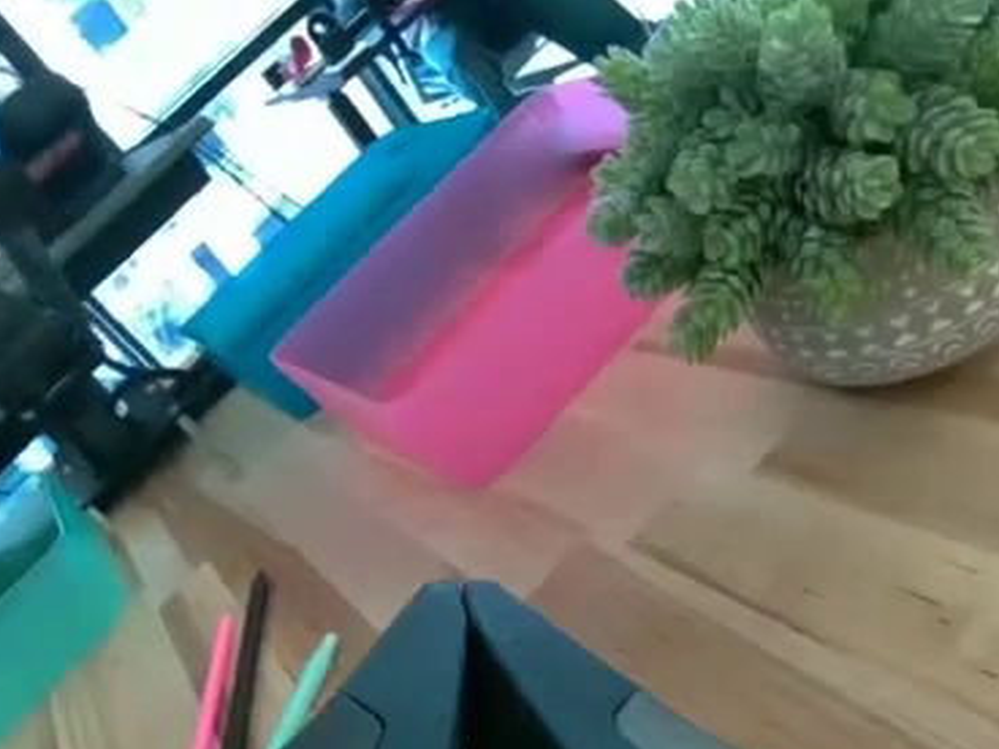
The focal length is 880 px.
### Right or left — which way should the gripper go to back away from the teal pen at (x=318, y=666)?
right

### Would advancing the gripper 40 centimeters along its pointing direction leave the fingertips short of the point level with the teal pen at (x=318, y=666)? True or false?
false

### In which vertical direction, as seen in the image, should the gripper move to get closer to the teal pen at (x=318, y=666)?
down

